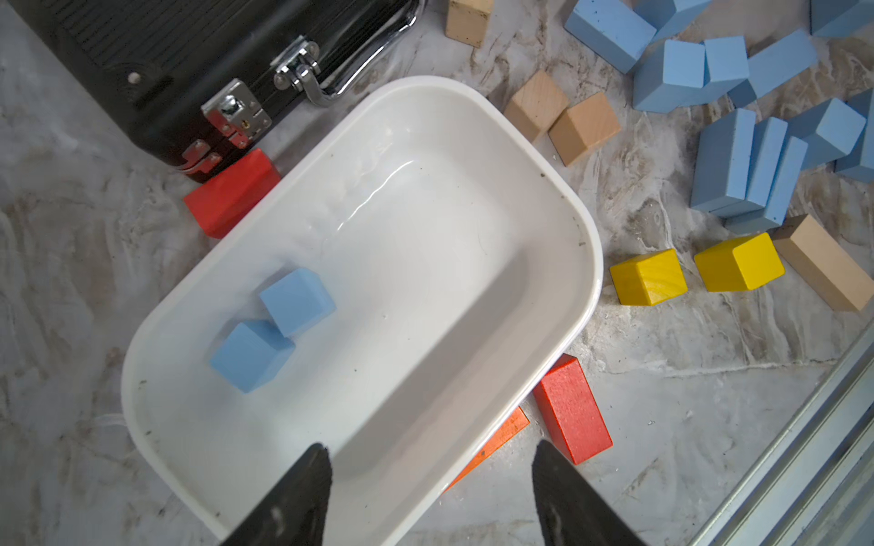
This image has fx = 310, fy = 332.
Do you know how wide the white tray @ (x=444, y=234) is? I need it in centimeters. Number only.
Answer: 16.5
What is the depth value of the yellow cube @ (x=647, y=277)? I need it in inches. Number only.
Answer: 8.1
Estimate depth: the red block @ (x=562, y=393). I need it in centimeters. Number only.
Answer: 19.9
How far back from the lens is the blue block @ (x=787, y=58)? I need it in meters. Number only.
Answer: 0.238
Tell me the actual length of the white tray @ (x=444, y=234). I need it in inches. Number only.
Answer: 9.6
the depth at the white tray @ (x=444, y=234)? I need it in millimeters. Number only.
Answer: 225
